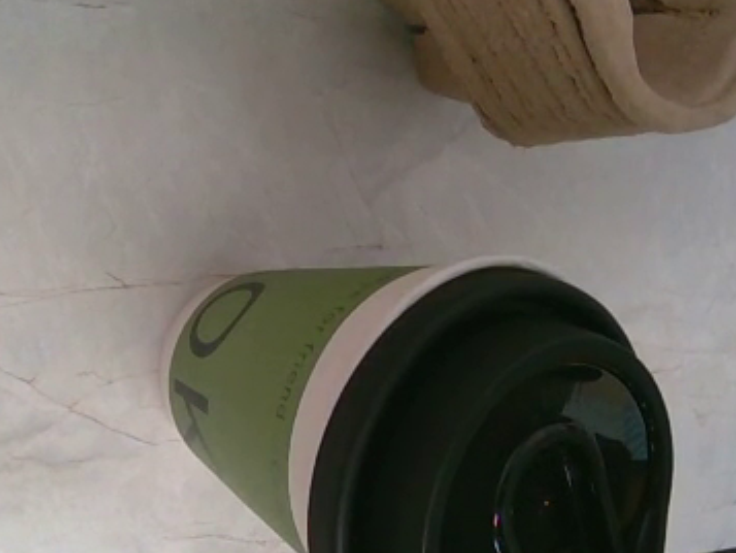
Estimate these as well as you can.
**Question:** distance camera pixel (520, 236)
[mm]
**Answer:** 336 mm

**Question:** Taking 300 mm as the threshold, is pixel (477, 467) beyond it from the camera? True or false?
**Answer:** false

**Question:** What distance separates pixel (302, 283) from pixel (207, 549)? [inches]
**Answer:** 4.3 in

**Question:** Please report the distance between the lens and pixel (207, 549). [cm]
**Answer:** 26.0 cm

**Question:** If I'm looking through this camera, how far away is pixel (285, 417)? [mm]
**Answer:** 167 mm

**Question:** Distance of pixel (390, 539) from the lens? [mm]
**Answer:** 146 mm

